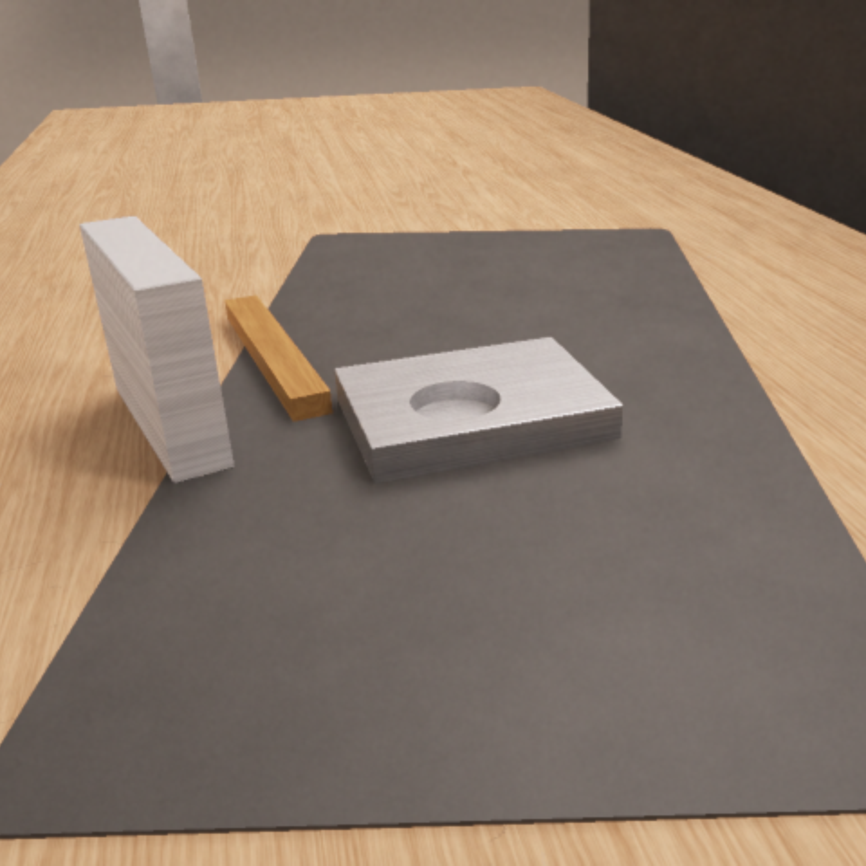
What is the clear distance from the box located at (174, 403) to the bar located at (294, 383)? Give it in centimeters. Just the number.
4.3
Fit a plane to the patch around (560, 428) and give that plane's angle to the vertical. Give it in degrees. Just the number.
0
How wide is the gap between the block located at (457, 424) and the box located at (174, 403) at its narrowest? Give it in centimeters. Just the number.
6.2
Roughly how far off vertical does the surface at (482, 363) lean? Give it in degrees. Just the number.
90
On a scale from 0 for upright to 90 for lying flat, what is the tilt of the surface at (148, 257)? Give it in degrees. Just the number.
90
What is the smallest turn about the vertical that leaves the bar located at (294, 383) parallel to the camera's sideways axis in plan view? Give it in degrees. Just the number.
68
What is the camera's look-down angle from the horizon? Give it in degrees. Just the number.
27
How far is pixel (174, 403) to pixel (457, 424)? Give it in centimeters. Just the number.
13.3
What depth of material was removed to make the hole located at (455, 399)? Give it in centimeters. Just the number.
1.1
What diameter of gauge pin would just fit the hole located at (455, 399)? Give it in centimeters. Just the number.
4.8
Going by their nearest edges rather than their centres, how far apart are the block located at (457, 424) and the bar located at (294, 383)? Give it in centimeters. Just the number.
0.6
